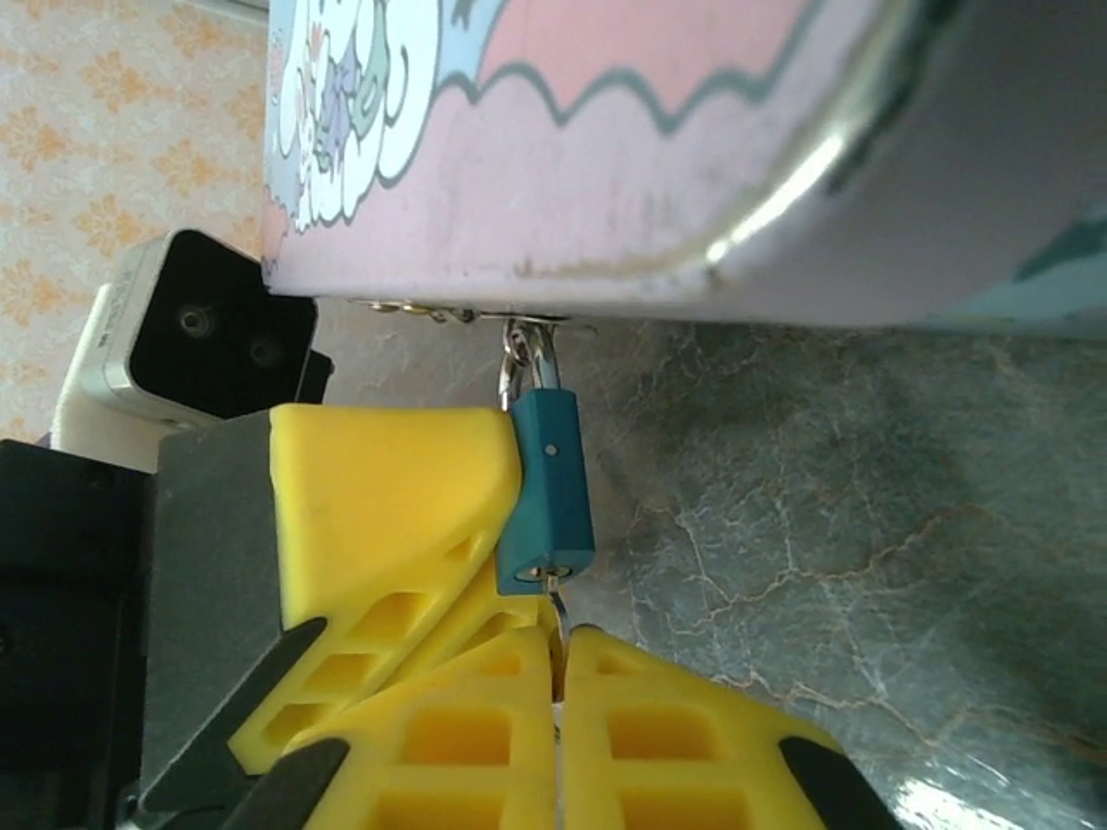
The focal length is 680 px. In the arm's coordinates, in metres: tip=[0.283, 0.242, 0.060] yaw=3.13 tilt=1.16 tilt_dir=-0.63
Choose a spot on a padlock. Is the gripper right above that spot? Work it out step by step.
Padlock: at (547, 540)
Going straight down, the gripper lands at: (795, 629)
Gap right in the image ~ 0.001 m
Gap up in the image ~ 0.017 m
Image right, in the arm's axes = (cos(yaw), sin(yaw)) = (cos(3.13), sin(3.13)) = (-1.000, 0.012)
Image up, in the arm's axes = (-sin(yaw), cos(yaw)) = (-0.012, -1.000)
Move = gap right * image right + gap up * image up = 0.001 * (-1.000, 0.012) + 0.017 * (-0.012, -1.000) = (-0.001, -0.017) m
Target = tip + move = (0.283, 0.242) + (-0.001, -0.017) = (0.282, 0.225) m
Distance to move = sqrt((-0.001)**2 + (-0.017)**2) = 0.017 m
Lined up (within 0.02 m)? 0.017 < 0.02, so yes
